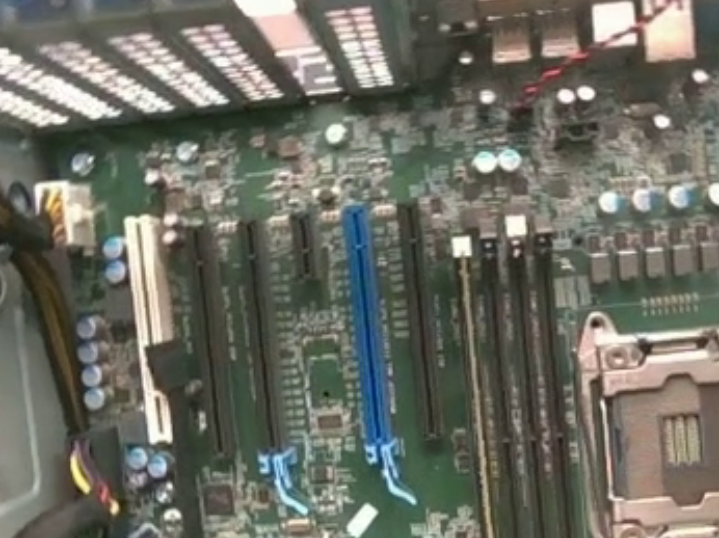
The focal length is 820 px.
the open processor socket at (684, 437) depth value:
0.30 meters
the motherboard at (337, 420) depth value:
0.32 meters
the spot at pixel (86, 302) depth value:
0.33 meters
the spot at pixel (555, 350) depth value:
0.30 meters
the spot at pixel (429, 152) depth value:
0.32 meters
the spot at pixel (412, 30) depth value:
0.29 meters
